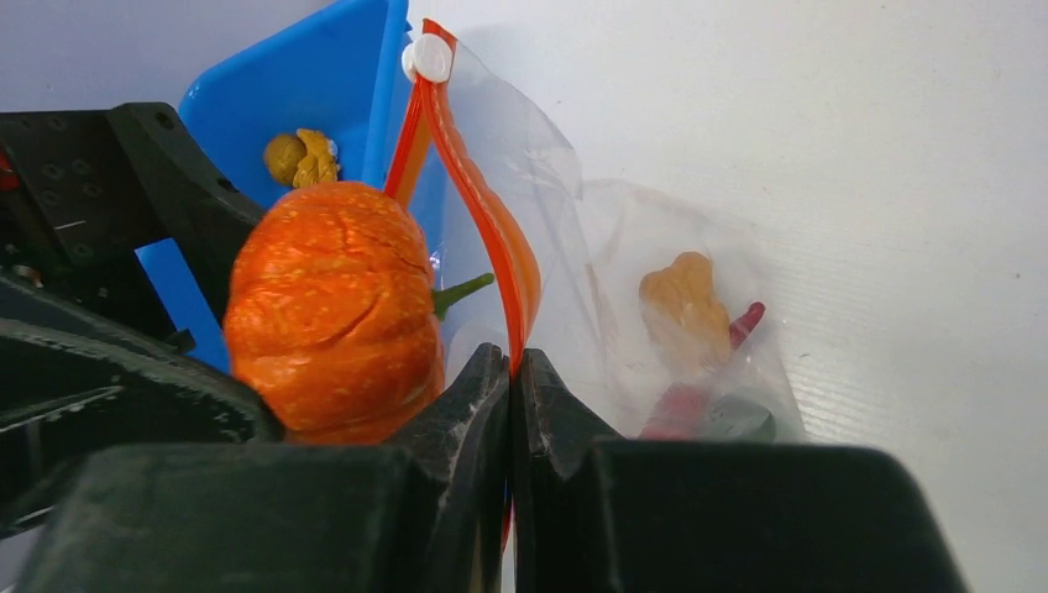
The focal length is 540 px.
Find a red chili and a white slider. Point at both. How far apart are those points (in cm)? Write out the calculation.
Red chili: pixel (742, 323), depth ≈ 34.6 cm
White slider: pixel (429, 59), depth ≈ 16.3 cm
Gap in the image plane ≈ 19.5 cm
Depth gap = 34.6 - 16.3 = 18.3 cm
Distance = √(gap in the image plane² + depth gap²) = √(19.5² + 18.3²) = 26.7 cm
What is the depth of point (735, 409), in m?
0.326
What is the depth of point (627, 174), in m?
0.430
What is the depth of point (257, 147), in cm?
62.0
